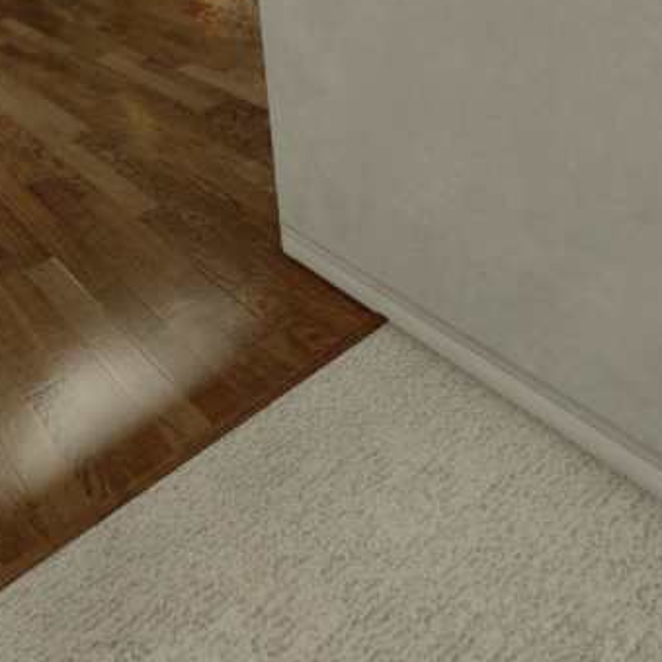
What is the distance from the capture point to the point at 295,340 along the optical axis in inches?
46.8

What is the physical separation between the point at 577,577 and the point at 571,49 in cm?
65

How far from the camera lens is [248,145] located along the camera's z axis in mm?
1742

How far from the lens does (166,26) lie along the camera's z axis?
254cm

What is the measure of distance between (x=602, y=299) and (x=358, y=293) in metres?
0.50

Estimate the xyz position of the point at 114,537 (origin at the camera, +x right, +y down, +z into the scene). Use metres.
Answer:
(-0.32, 0.30, 0.91)

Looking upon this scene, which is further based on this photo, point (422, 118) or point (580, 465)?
point (580, 465)

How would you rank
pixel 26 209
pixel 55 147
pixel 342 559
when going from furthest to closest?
pixel 55 147, pixel 26 209, pixel 342 559

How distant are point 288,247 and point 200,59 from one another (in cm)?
127

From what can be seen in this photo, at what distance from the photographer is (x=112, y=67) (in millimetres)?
2237

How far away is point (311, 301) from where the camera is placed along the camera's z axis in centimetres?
127

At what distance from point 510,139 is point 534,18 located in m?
0.15

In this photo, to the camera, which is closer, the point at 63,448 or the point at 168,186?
the point at 63,448

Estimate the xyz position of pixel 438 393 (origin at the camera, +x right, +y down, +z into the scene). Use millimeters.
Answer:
(171, 100, 1098)

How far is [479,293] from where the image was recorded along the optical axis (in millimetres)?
1005

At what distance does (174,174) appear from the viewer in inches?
64.7

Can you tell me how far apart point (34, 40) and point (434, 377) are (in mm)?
2468

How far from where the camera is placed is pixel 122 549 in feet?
2.94

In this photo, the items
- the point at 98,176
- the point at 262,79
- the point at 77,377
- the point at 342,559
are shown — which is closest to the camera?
the point at 342,559

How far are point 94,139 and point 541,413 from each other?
58.6 inches

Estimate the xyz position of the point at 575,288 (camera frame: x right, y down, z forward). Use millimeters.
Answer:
(310, -60, 870)

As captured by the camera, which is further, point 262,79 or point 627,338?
point 262,79

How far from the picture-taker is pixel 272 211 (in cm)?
150
